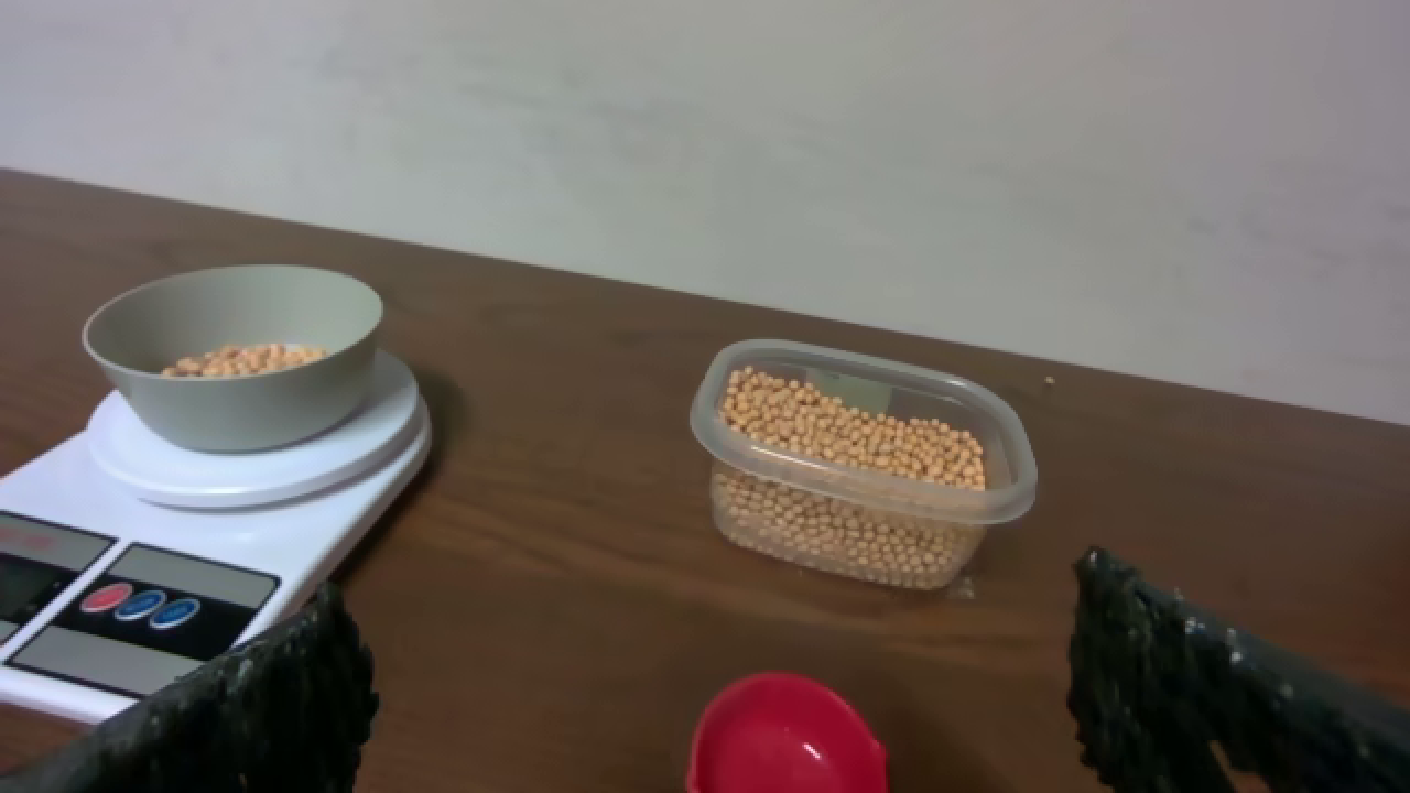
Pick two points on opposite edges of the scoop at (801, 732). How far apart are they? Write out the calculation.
Actual size ≈ 5.8 cm
Opposite edges: (697, 732), (869, 732)
Size in the image = 869 − 697 = 172 px
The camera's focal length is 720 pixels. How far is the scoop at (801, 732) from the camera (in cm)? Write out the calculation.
Distance = focal length × actual size / size in the image = 720 × 5.8 / 172 = 24.3 cm
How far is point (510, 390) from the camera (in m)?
0.457
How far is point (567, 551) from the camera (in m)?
0.341
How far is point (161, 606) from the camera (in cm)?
26.5
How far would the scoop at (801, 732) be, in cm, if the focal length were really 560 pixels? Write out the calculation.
Distance = focal length × actual size / size in the image = 560 × 5.8 / 172 = 18.9 cm
